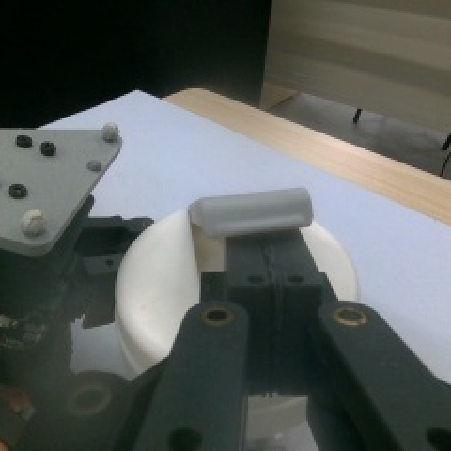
Q: If the short grey bar rolls and bumps the lid, does the lid get pushed right or left as the camera sees it?
A: left
Q: From which side of the photo should a sideways-moving cover start so that the short grey bar stays visible longer than the lid, right or left?
A: left
